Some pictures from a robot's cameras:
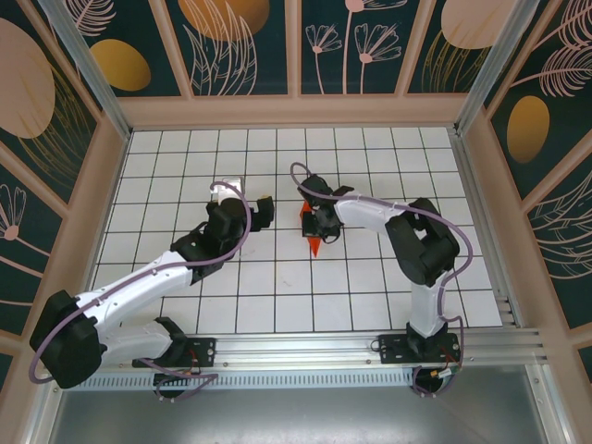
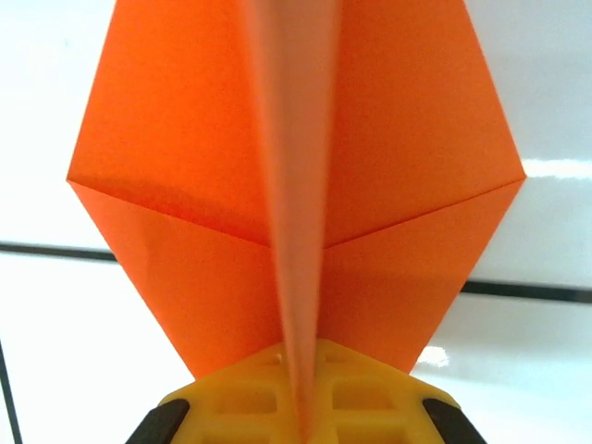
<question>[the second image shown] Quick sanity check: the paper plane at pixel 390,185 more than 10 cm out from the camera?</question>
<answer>No</answer>
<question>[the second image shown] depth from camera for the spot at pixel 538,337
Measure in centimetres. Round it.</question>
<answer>It's about 9 cm away.</answer>
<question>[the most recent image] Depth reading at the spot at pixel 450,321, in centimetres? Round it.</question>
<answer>I'd say 9 cm.</answer>
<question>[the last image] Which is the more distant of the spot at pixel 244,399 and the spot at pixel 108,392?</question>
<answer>The spot at pixel 108,392, by depth.</answer>
